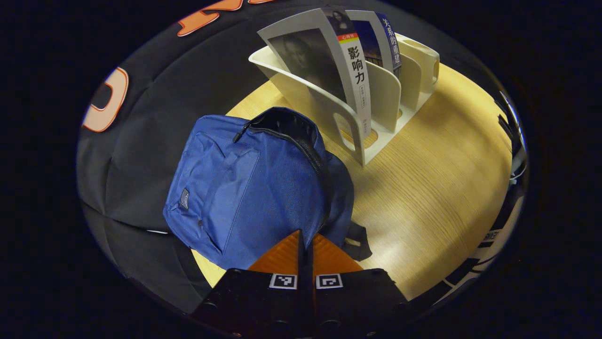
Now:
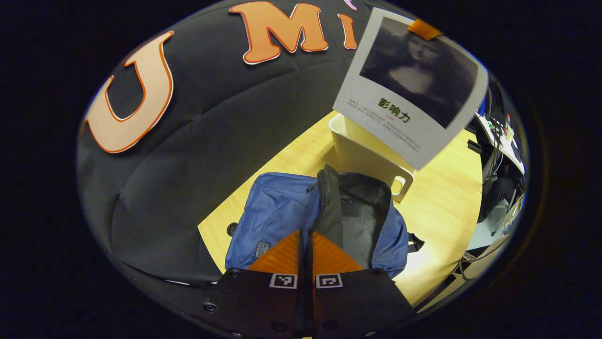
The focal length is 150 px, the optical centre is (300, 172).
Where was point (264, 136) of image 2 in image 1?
[221, 80]
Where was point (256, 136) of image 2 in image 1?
[211, 82]
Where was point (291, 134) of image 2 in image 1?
[259, 74]
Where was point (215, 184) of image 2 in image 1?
[181, 133]
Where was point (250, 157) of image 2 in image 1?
[211, 103]
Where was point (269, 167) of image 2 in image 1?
[234, 111]
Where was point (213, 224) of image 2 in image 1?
hidden
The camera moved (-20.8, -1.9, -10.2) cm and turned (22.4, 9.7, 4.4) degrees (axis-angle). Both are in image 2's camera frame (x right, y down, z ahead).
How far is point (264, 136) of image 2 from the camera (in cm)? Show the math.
In image 1: (221, 80)
Lens distortion: too large to triangulate
Depth: about 49.3 cm
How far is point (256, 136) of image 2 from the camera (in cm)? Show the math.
In image 1: (211, 82)
Lens distortion: too large to triangulate
Depth: about 46.6 cm
